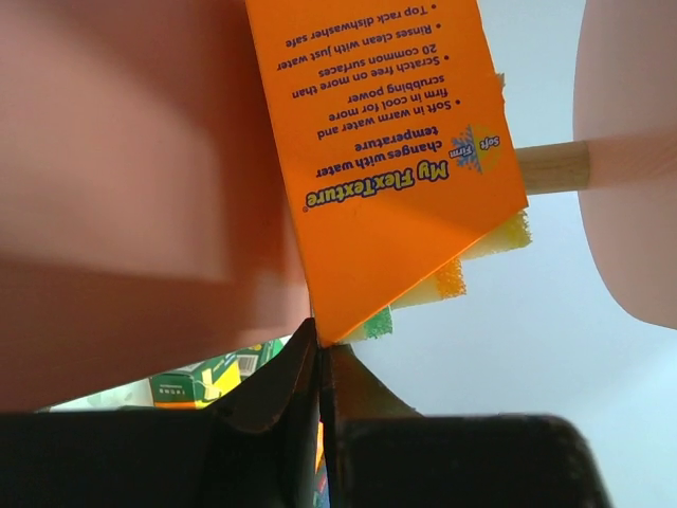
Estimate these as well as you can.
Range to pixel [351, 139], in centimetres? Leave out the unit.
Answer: 11.8
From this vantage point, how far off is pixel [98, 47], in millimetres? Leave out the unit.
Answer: 92
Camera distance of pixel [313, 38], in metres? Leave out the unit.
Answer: 0.121
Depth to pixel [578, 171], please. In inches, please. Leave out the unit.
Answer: 9.4
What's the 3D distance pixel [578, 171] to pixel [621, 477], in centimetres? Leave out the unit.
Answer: 88.0
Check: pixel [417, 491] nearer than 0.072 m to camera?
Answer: yes
